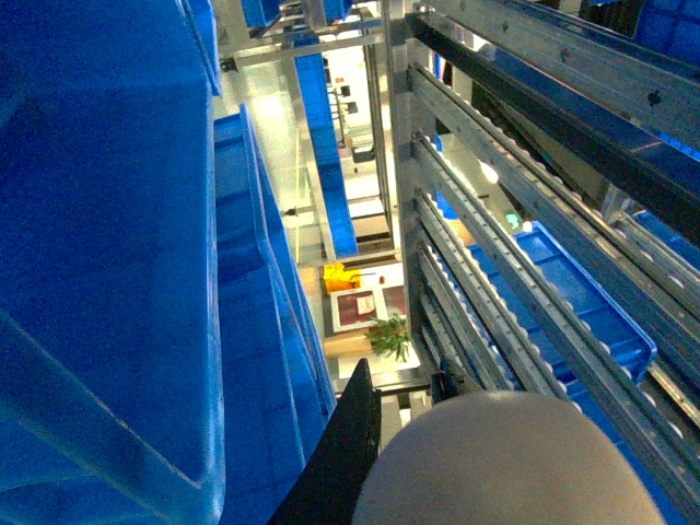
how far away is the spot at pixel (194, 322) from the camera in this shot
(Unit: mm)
~211 millimeters.

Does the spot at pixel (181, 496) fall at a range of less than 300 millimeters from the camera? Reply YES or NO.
YES.

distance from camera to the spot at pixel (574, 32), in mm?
~403 millimeters.

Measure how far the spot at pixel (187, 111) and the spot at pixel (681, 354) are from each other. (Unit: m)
~0.467 meters.

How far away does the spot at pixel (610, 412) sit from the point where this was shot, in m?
~0.475 meters.

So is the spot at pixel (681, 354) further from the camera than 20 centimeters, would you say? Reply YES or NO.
YES.

